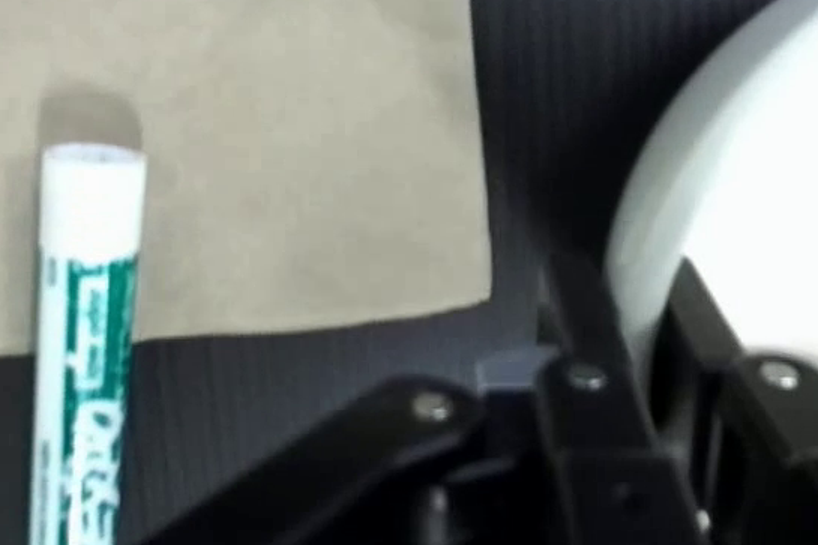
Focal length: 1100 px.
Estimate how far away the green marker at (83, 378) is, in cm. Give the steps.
Physical size: about 1.7 cm
Endpoints: (35, 374), (128, 382)
Size in pixels = sqrt((128 - 35)^2 + (382 - 374)^2) = 93 px
Distance = focal length * physical size / size in pixels = 1100 * 1.7 / 93 = 20.1 cm
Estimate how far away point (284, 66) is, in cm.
20.7
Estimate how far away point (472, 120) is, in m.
0.211
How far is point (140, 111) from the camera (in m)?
0.208
